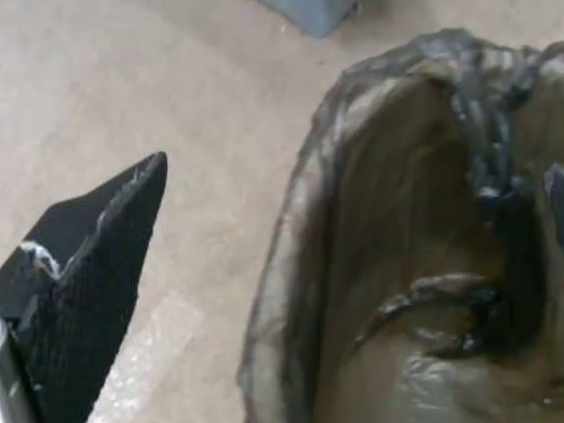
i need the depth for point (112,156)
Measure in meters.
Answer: 0.542 m
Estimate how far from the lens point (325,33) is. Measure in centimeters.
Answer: 61.9 cm
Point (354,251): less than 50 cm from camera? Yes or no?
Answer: yes
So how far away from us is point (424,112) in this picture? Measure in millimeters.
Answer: 226 mm
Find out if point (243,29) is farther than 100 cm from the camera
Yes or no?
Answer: no
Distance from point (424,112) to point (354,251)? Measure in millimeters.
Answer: 84 mm
